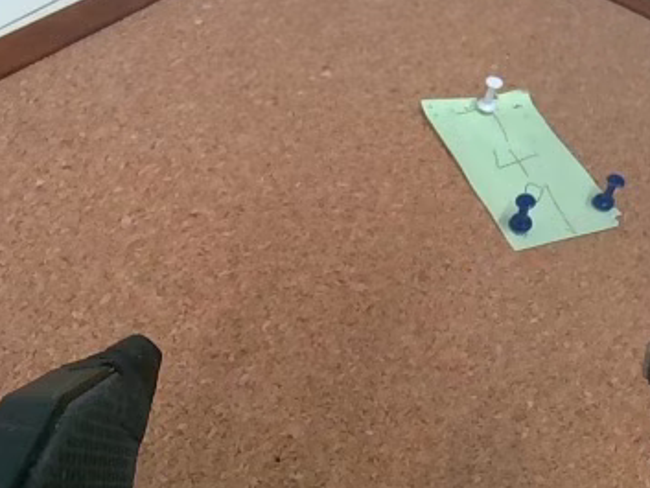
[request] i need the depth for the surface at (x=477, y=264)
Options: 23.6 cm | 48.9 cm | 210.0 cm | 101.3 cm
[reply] 23.6 cm
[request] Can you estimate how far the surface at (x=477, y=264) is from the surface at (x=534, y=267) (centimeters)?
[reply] 2.0 cm
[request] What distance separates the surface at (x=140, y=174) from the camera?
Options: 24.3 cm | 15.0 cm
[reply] 24.3 cm
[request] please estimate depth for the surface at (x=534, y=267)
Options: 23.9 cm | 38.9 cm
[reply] 23.9 cm
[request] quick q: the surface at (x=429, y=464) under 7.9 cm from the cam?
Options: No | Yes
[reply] No
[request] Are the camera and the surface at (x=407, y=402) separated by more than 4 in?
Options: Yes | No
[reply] Yes
